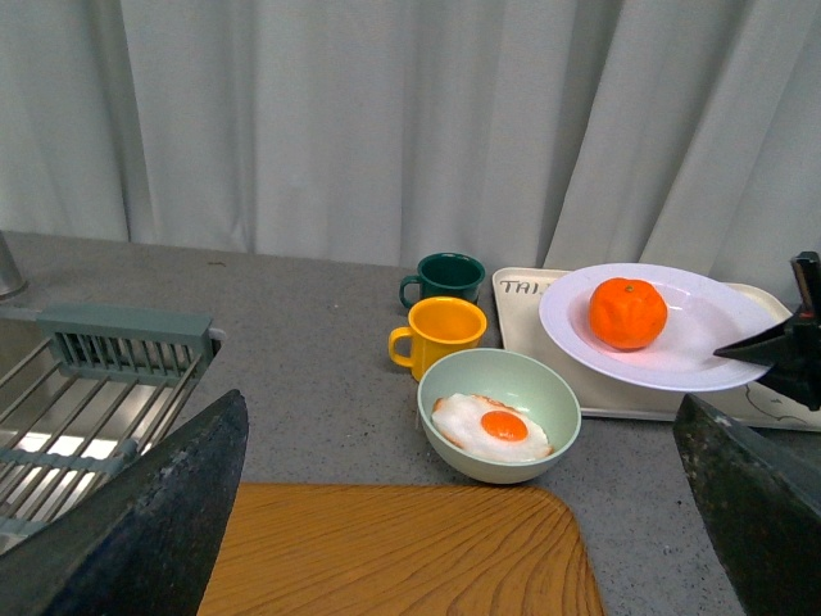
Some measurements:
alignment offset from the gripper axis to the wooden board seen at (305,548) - 8.0 centimetres left, 24.4 centimetres down.
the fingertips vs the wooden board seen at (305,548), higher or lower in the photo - Higher.
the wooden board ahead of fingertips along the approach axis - 14.6 centimetres.
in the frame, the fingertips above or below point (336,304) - Below.
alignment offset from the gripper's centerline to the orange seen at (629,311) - 20.5 centimetres right, 17.5 centimetres down.
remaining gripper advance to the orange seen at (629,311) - 35.4 centimetres.
